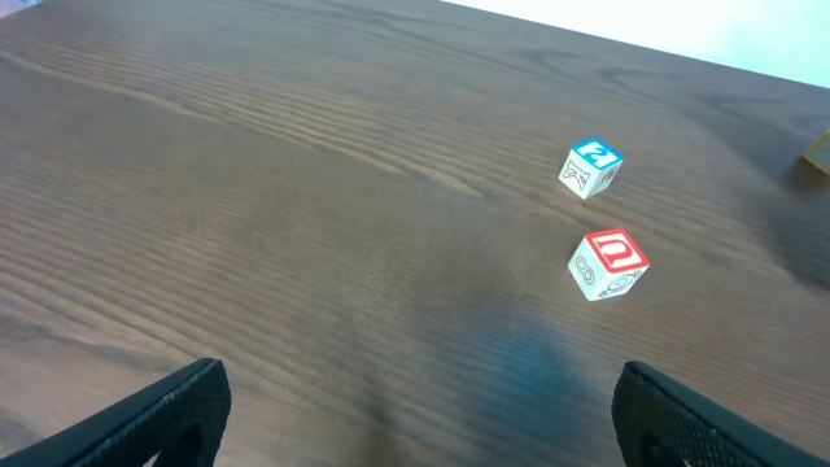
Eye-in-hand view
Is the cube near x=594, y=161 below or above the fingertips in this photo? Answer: above
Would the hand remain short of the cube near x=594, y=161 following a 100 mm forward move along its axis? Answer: yes
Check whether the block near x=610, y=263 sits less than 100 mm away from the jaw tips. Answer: no
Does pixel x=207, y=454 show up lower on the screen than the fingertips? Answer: yes
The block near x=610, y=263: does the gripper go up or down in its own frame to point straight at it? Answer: down
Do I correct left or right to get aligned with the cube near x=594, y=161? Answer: right
